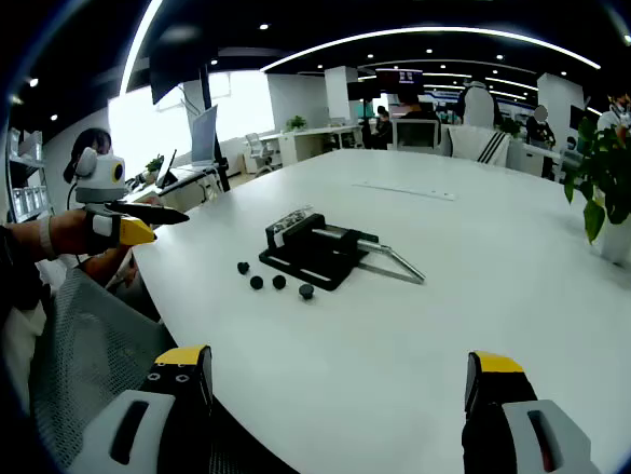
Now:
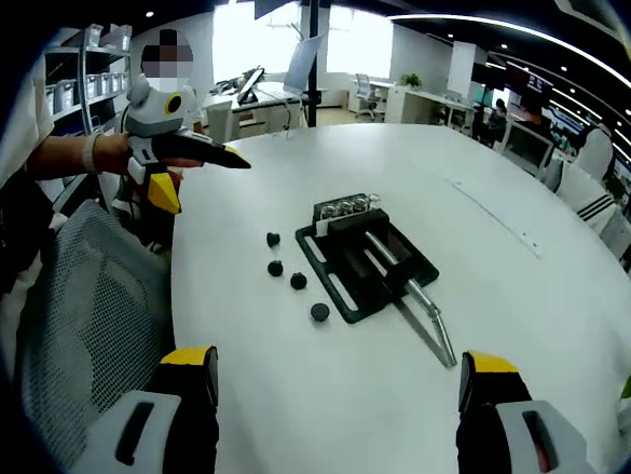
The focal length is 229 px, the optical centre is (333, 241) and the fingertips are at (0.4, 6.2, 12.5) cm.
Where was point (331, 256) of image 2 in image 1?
[294, 258]
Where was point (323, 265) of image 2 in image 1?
[290, 266]
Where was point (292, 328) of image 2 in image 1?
[289, 312]
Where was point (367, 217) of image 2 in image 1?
[308, 221]
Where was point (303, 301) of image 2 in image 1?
[288, 293]
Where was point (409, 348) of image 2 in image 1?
[384, 286]
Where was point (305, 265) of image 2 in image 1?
[277, 272]
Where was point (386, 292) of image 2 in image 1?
[347, 258]
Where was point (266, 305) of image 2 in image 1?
[259, 307]
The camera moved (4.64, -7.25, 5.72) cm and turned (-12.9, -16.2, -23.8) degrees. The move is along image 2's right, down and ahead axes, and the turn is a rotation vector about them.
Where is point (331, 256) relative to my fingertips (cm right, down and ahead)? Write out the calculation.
Match in image 1: (294, 258)
Lens distortion: small
With the camera's turn undone = (294, 258) rotated by (12.9, 16.2, 23.8) degrees = (365, 203)
Shift in y = 203 − 256 = -53 px
Pixels from centre = 203 − 241 = -38 px
Depth = (focal length × move down − pixels from centre × move ahead) / shift = (229 × (-7.25) − (-38) × 5.72) / (-53) = (-1660.25 − (-217.36)) / (-53) = -1442.89 / (-53) = 27.2 cm
Right of the camera = (x − centre x) × depth / focal length = (331 − 333) × 27.2 / 229 = -0.2 cm
Down from the camera = (y − centre y) × depth / focal length = (256 − 241) × 27.2 / 229 = 1.8 cm
From the fingertips = (right, down, depth) − fingertips = (-0.2, 1.8, 27.2) − (0.4, 6.2, 12.5) = (-0.6, -4.4, 14.7) cm
Would closing now pinch that exact spot? no
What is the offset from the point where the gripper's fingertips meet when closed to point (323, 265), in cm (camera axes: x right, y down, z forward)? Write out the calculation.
Match in image 1: (290, 266)
Lens distortion: small
With the camera's turn undone = (290, 266) rotated by (12.9, 16.2, 23.8) degrees = (358, 209)
Shift in y = 209 − 265 = -56 px
Pixels from centre = 209 − 241 = -32 px
Depth = (focal length × move down − pixels from centre × move ahead) / shift = (229 × (-7.25) − (-32) × 5.72) / (-56) = (-1660.25 − (-183.04)) / (-56) = -1477.21 / (-56) = 26.4 cm
Right of the camera ≈ -1.3 cm
Down from the camera ≈ 2.7 cm
From the fingertips = (right, down, depth) − fingertips = (-1.3, 2.7, 26.4) − (0.4, 6.2, 12.5) = (-1.7, -3.5, 13.9) cm
Would closing now pinch that exact spot? no
